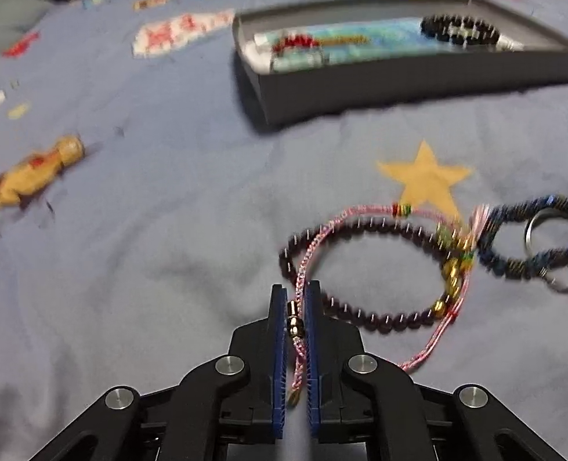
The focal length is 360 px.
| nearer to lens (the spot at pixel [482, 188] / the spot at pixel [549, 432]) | The spot at pixel [549, 432]. |
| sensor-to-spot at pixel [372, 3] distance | 32.7 cm. |
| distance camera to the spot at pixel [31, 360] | 11.3 cm. |
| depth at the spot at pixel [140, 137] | 22.2 cm. |
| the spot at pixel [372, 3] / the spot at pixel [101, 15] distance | 55.7 cm. |
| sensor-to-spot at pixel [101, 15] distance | 56.0 cm. |
